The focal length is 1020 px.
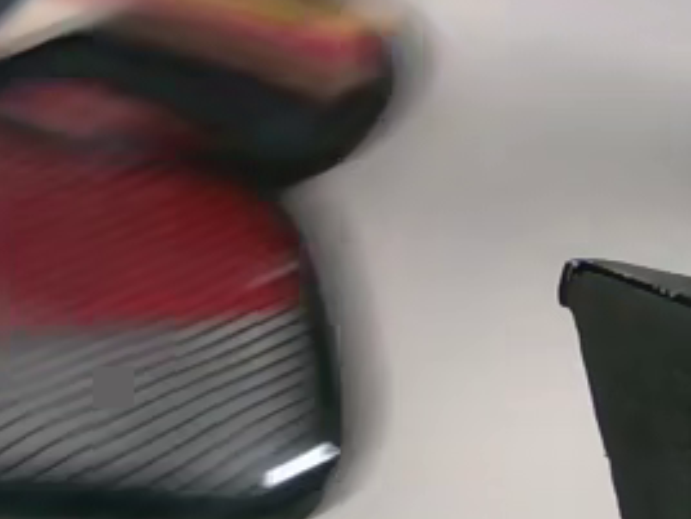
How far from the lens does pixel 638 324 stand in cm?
9.9

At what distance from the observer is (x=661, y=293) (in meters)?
0.095

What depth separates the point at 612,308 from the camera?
4.08 inches

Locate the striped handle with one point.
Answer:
(241, 21)

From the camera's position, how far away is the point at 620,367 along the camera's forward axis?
0.333 ft

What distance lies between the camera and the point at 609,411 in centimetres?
10.3
